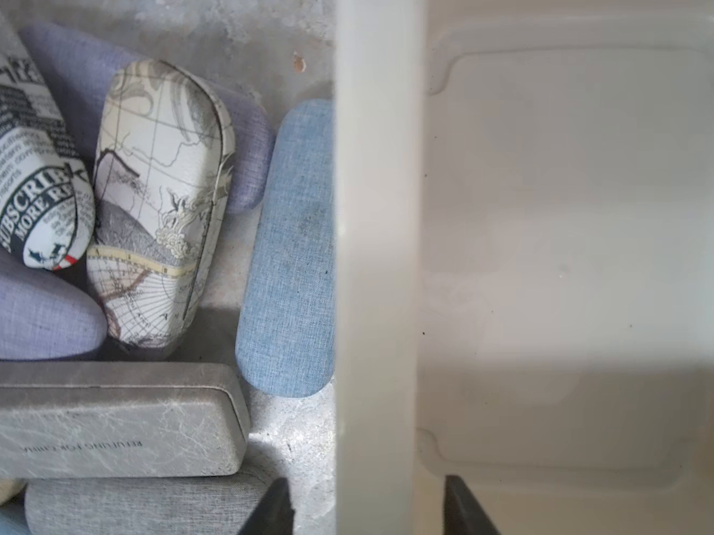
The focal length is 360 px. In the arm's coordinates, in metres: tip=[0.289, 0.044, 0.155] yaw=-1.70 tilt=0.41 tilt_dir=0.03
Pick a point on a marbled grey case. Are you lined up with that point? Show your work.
Marbled grey case: at (21, 418)
Where the gripper would land: (364, 493)
Offset right in the picture ≈ -0.193 m
Offset up in the picture ≈ -0.024 m (as if seen from straight overhead; perspective puts the point's pixel above the landing spot)
Picture right, in the arm's axes = (cos(yaw), sin(yaw)) = (cos(-1.70), sin(-1.70)) = (-0.129, -0.992)
Picture up, in the arm's axes = (-sin(yaw), cos(yaw)) = (0.992, -0.129)
Move = offset right × picture right + offset up × picture up = -0.193 × (-0.129, -0.992) + (-0.024) × (0.992, -0.129) = (0.001, 0.195) m
New position = tip + move = (0.289, 0.044) + (0.001, 0.195) = (0.290, 0.239) m
Distance to move = √(0.001² + 0.195²) = 0.195 m
Lined up (within 0.02 m)? 0.195 ≥ 0.02, so no
